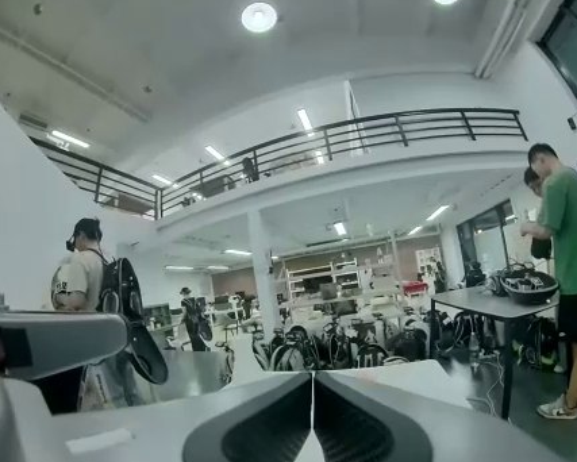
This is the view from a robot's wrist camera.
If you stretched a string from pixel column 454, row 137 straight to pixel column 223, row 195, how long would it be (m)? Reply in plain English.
As the crow flies, pixel column 454, row 137 to pixel column 223, row 195 is 4.007 m.

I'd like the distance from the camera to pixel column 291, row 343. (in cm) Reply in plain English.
The range from the camera to pixel column 291, row 343 is 190.1 cm.

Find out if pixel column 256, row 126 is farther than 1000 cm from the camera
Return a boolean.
false

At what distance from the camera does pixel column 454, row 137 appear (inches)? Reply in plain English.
From the viewpoint of this photo, pixel column 454, row 137 is 105.2 in away.

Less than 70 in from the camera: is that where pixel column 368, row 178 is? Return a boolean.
false

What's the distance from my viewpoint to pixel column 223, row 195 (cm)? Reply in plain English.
From the lens, pixel column 223, row 195 is about 355.1 cm away.

